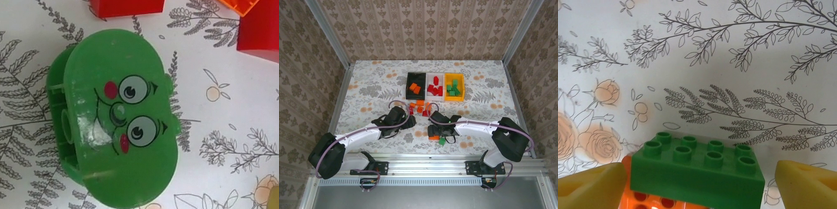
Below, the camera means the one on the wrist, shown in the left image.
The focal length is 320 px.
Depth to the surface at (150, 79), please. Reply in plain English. The camera is separated from the surface at (150, 79) by 11.7 cm.
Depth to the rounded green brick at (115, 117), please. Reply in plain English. The camera is separated from the rounded green brick at (115, 117) by 11.1 cm.
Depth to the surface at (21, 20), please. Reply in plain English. The camera is separated from the surface at (21, 20) by 12.6 cm.
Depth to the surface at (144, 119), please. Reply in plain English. The camera is separated from the surface at (144, 119) by 11.6 cm.
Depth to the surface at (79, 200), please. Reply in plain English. The camera is separated from the surface at (79, 200) by 13.8 cm.
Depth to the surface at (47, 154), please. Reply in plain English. The camera is separated from the surface at (47, 154) by 13.2 cm.
